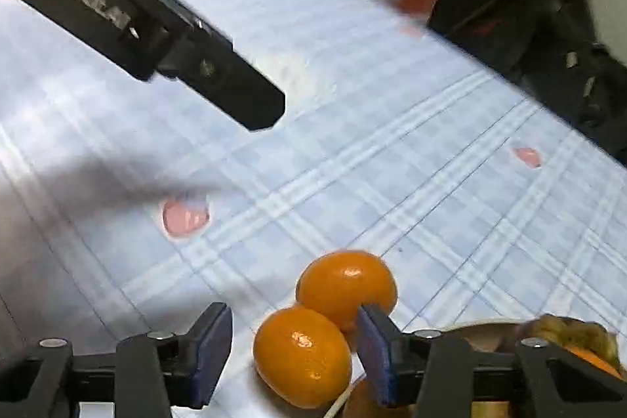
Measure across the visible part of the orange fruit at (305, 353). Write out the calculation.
True size ~ 3.4 cm
Edge pixels: (271, 388), (335, 324)
Size in the image = sqrt((335 - 271)**2 + (388 - 324)**2) = 91 px
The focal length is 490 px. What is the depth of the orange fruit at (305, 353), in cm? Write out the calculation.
Depth = focal length * true size / size in the image = 490 * 3.4 / 91 = 18.3 cm
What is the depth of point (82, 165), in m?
0.257
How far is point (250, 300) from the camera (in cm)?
21.7
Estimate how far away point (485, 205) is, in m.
0.287
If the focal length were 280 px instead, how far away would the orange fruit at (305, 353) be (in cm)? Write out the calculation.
Depth = focal length * true size / size in the image = 280 * 3.4 / 91 = 10.5 cm
